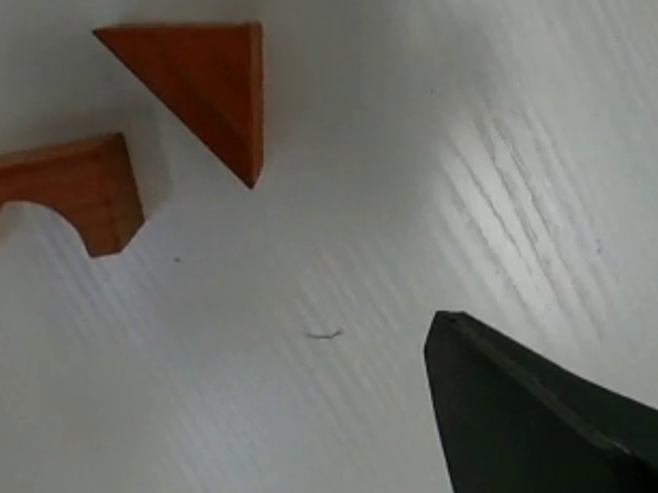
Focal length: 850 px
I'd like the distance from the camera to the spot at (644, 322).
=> roughly 25.8 centimeters
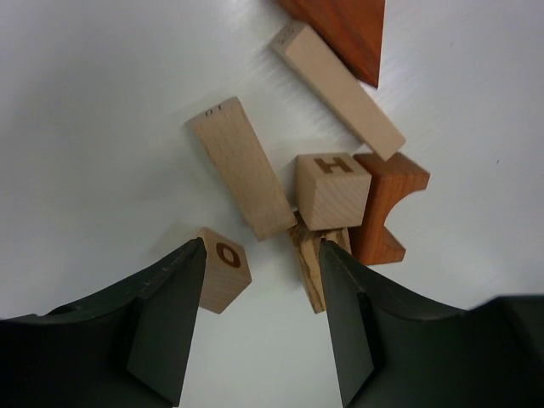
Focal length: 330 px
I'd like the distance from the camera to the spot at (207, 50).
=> roughly 14.1 centimeters
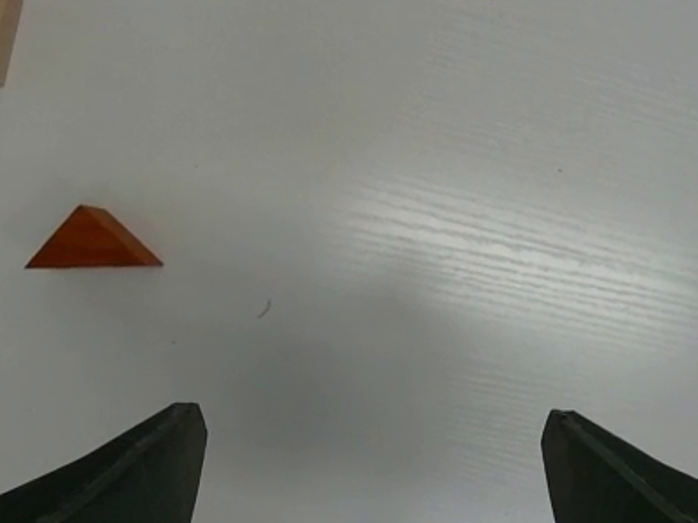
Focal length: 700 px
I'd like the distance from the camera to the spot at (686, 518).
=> roughly 8.0 centimeters
